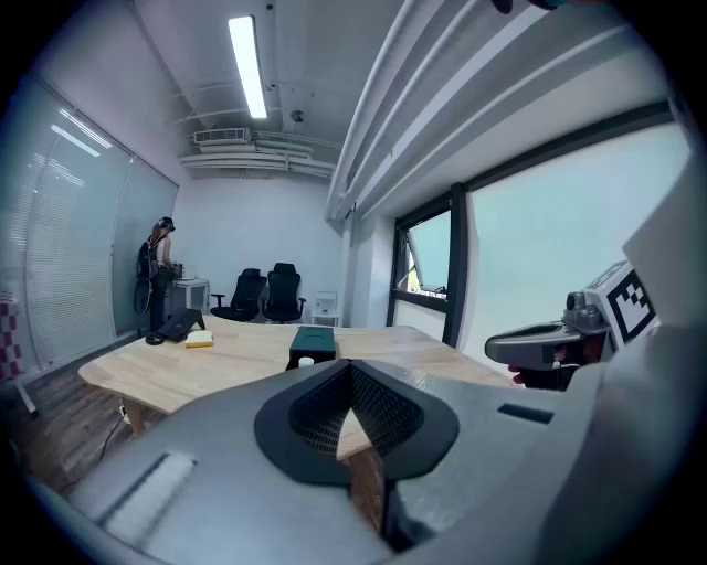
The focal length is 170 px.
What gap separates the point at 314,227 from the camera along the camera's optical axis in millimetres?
2827

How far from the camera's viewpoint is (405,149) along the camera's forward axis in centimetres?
106.4

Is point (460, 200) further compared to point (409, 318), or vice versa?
point (409, 318)

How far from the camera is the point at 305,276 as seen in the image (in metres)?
2.81

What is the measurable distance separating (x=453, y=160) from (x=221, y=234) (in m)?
3.25

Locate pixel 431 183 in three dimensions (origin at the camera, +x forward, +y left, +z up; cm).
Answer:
(110.0, -60.5, 74.0)

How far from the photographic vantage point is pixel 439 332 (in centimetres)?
124.6

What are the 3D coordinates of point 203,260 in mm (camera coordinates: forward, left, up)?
(2288, 2532, 331)

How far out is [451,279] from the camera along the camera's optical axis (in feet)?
3.51

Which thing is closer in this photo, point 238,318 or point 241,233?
point 238,318

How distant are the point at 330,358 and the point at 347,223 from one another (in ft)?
7.41

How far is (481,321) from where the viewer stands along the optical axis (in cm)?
91.6

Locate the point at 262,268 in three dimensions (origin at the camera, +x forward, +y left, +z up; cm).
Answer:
(259.9, 150.6, 19.5)

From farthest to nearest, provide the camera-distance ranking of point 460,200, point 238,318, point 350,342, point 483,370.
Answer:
point 238,318 → point 460,200 → point 350,342 → point 483,370

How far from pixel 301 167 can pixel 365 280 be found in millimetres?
2128

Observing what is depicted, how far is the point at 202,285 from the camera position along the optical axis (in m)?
2.15

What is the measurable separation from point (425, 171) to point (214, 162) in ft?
10.27

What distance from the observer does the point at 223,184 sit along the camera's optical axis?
2312 mm

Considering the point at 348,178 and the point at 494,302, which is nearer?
the point at 494,302

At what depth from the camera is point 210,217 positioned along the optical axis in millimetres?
2282

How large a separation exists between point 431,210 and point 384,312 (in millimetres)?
1243

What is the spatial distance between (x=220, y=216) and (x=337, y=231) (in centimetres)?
210.8

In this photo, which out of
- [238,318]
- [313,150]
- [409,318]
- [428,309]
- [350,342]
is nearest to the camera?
[350,342]
